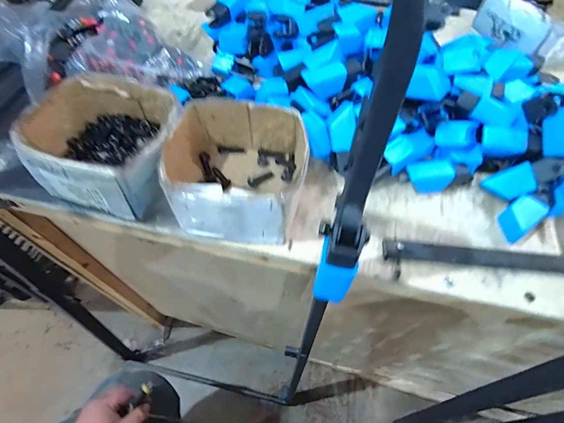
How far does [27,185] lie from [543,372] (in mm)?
706

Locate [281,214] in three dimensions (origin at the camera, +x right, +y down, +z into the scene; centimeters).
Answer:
(0.0, 0.3, 33.0)

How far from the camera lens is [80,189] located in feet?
1.160

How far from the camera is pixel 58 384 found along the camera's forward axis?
1011 mm

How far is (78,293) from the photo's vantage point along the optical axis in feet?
3.630

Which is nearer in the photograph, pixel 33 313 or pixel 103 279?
pixel 103 279

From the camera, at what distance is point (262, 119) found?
0.396m

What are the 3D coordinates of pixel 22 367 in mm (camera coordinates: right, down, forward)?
(-791, 476, 1016)

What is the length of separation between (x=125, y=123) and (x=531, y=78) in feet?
2.020

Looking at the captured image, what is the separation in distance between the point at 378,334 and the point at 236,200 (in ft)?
1.482

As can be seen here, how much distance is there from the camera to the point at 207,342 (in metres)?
1.013

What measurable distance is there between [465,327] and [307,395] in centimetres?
62.5

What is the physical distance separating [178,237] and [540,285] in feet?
1.345

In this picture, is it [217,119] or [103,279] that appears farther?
[103,279]

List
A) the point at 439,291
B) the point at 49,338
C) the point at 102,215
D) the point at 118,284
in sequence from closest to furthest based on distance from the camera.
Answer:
the point at 439,291, the point at 102,215, the point at 118,284, the point at 49,338

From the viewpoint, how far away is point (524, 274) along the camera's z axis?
36.3 centimetres

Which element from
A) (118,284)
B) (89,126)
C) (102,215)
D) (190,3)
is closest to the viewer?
(102,215)

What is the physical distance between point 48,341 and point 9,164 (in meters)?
0.848

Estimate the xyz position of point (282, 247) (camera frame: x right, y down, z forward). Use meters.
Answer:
(0.001, 0.041, 0.377)

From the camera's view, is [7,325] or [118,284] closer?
[118,284]

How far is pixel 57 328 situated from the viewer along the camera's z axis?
105.2 cm

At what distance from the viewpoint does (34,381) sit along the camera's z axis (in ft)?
3.311

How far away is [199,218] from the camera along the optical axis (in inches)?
13.79
